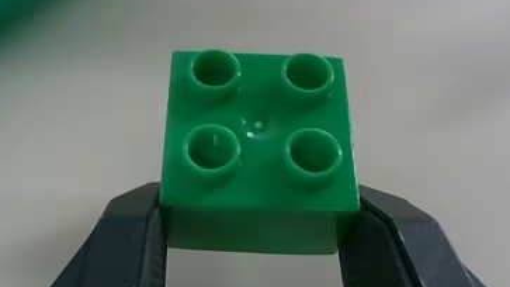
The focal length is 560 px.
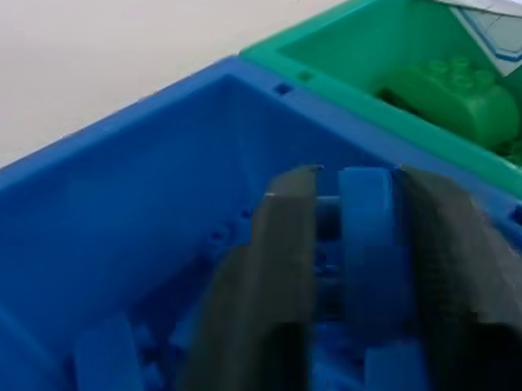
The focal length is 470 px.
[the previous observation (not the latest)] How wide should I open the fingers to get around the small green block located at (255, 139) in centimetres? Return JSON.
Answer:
{"answer_cm": 3.1}
